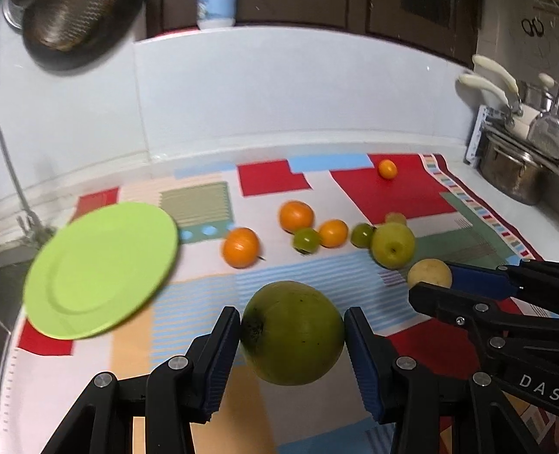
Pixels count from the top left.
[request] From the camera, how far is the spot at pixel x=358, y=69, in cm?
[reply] ~39.4 centimetres
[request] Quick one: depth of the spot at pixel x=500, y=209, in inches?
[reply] ~15.1 inches
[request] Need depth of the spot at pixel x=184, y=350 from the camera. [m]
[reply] ~0.192 metres
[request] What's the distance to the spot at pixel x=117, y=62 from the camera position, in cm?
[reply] ~29.1 centimetres
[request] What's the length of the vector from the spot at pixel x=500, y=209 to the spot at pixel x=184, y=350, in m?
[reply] ~0.562 metres
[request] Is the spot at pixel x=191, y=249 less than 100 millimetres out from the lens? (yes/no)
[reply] no
